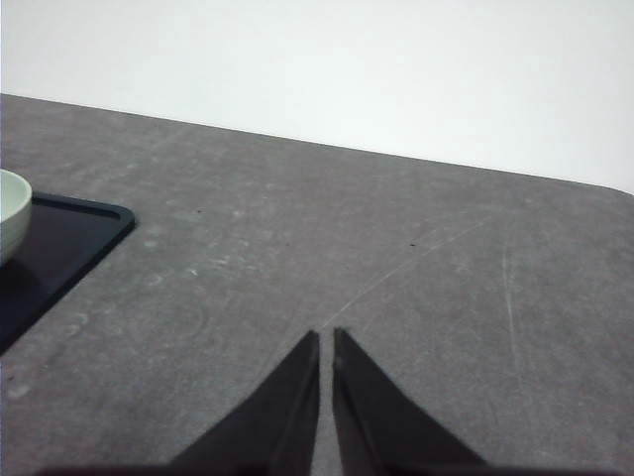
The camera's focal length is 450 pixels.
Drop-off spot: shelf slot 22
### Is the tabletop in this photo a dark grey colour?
Yes, the tabletop is dark grey.

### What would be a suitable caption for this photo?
Gripper over a mostly empty grey table

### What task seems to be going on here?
Unclear; no object is being handled

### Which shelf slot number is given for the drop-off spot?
Slot 22

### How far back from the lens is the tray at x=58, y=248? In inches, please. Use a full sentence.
Measured from the camera, the tray at x=58, y=248 is 14.6 in away.

